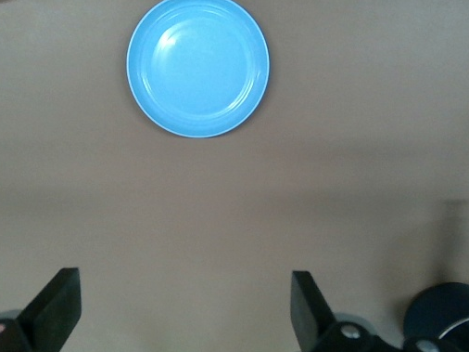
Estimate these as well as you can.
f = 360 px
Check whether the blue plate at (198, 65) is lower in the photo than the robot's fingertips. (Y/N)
N

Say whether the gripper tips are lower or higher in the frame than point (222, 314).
higher

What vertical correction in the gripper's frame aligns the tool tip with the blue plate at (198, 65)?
up 136 millimetres

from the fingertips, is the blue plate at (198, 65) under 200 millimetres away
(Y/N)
N

